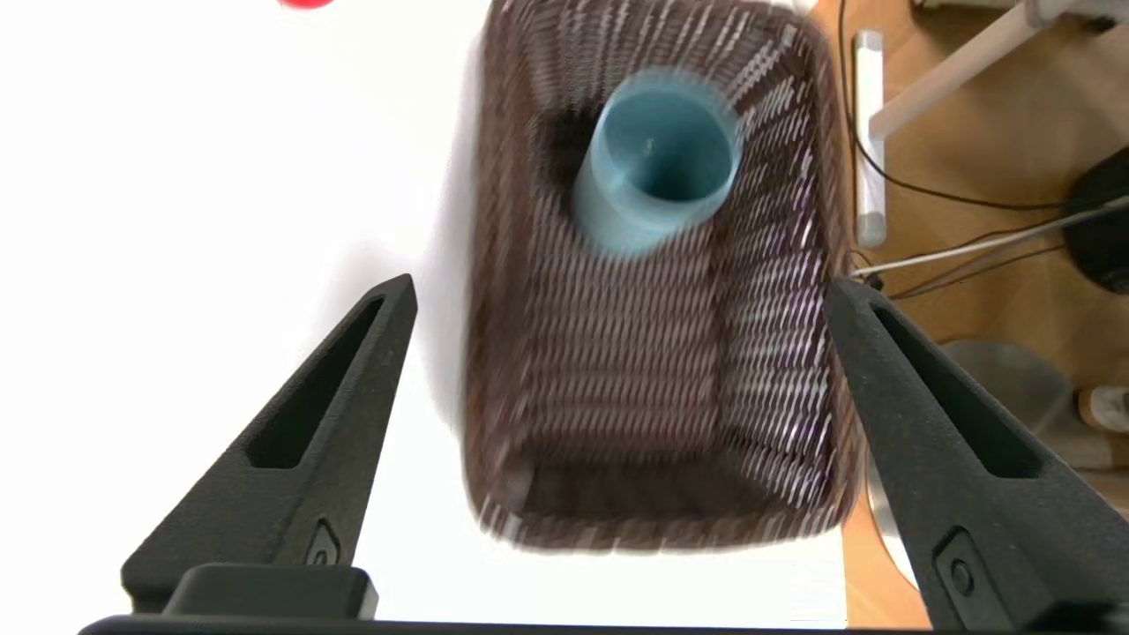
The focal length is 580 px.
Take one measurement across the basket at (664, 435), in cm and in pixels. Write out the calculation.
Real size ≈ 19.6 cm
Edge pixels: (473, 274), (843, 274)
Size in the image = 843 − 473 = 370 px
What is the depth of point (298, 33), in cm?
38.9
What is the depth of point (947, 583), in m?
0.085
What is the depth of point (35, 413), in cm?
32.4
